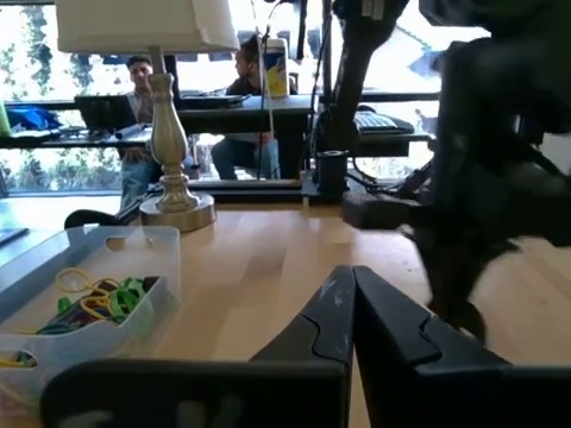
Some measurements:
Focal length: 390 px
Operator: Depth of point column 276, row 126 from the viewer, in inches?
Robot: About 42.0 inches
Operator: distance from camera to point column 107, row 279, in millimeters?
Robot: About 445 millimeters
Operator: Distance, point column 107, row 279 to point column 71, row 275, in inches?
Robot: About 2.3 inches
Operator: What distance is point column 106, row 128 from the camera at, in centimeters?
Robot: About 195.7 centimeters
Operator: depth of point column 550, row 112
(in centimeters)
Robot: About 20.5 centimeters
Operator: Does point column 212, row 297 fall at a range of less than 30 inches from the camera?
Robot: Yep
